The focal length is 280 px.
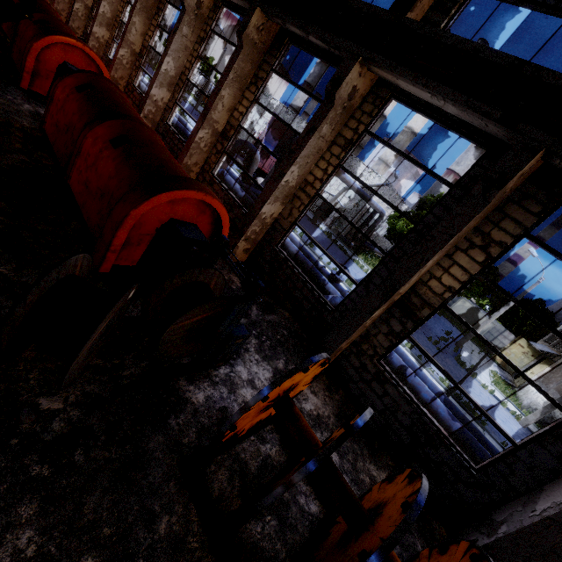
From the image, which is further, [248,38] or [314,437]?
[248,38]

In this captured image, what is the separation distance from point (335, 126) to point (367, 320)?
17.5 ft

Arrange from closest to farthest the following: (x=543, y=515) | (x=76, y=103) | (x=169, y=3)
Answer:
(x=543, y=515), (x=76, y=103), (x=169, y=3)

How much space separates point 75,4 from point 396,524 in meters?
29.3

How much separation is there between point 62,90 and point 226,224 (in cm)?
621

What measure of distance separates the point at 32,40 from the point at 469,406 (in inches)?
910

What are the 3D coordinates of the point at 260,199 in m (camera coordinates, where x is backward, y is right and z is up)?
(-8.41, -0.62, 2.43)

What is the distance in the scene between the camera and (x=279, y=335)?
25.1ft

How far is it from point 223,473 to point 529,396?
99.1ft

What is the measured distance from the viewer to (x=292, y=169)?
7.92 meters

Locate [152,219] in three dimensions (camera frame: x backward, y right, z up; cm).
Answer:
(-555, -254, 122)

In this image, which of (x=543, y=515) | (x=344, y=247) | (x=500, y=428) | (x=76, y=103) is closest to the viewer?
(x=543, y=515)

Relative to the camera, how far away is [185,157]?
34.9 ft

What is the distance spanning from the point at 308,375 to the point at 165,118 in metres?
13.7

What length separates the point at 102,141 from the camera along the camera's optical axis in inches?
245

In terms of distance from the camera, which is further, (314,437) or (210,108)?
(210,108)

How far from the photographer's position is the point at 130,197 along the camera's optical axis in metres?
5.02

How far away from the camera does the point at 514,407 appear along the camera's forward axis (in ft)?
71.7

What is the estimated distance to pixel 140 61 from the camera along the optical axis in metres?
14.6

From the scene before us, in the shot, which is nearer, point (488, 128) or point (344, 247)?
point (488, 128)

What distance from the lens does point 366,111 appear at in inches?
295

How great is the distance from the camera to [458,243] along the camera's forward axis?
20.2ft

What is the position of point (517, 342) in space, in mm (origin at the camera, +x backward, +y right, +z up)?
(-32938, 27740, -7257)
